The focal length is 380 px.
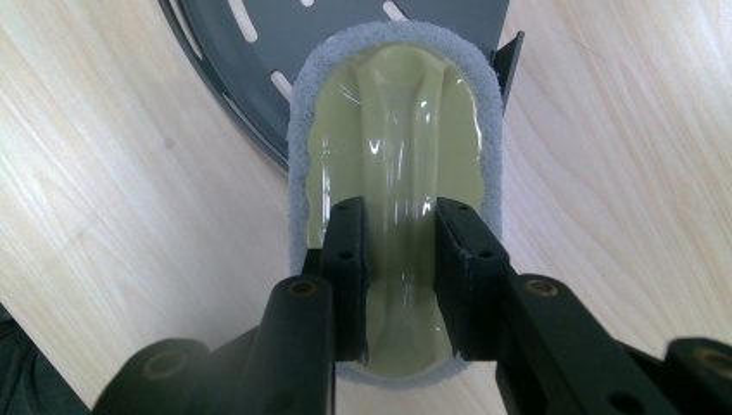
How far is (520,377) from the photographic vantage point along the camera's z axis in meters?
0.069

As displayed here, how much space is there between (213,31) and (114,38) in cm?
6.0

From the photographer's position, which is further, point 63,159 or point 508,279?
point 63,159

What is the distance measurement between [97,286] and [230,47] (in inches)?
6.95

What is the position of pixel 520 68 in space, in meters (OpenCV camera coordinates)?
(0.099, -0.088, 0.238)

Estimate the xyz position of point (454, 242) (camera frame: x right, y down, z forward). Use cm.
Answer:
(2.0, 0.8, 8.2)

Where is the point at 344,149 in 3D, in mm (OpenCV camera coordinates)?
(-6, -16, 107)

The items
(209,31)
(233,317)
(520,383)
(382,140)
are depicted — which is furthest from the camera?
(233,317)

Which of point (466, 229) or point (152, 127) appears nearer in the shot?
point (466, 229)

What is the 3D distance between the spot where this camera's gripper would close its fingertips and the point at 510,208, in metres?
0.165

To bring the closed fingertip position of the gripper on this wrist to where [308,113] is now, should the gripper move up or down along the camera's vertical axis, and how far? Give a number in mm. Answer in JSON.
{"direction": "up", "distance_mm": 33}

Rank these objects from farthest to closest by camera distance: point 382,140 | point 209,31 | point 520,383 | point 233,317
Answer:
point 233,317, point 209,31, point 382,140, point 520,383

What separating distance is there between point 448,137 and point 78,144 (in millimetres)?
238

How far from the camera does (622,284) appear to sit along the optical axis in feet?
0.865

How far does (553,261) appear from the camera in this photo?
258 mm

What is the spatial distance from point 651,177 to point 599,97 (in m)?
0.066

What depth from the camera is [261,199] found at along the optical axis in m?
0.242

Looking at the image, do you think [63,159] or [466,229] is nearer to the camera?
[466,229]

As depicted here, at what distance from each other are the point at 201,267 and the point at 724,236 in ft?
1.181

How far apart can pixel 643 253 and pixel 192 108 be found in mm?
317

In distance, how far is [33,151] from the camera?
0.231 metres

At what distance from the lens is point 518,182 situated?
24.9cm

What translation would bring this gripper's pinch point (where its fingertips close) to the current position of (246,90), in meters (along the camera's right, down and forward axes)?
(-0.082, -0.078, 0.117)

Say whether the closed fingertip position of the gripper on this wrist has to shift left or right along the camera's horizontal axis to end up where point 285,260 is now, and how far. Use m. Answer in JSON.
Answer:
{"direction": "left", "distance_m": 0.061}

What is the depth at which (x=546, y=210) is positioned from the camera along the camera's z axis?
0.829 feet

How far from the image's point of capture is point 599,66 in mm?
240

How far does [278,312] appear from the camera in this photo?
0.065 metres
